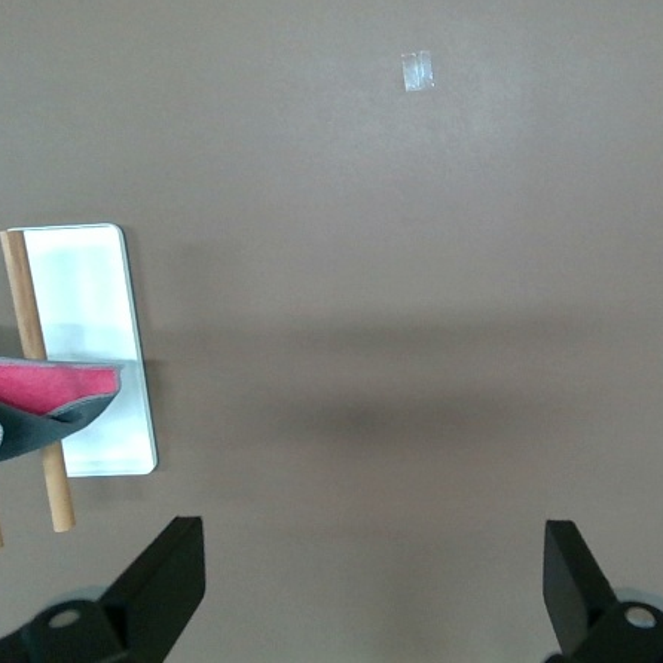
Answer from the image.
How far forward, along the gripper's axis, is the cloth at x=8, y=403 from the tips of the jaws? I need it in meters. 0.253 m from the fingertips.
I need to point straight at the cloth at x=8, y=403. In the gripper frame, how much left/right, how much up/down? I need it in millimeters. Move the gripper 288 mm left and 27 mm down.
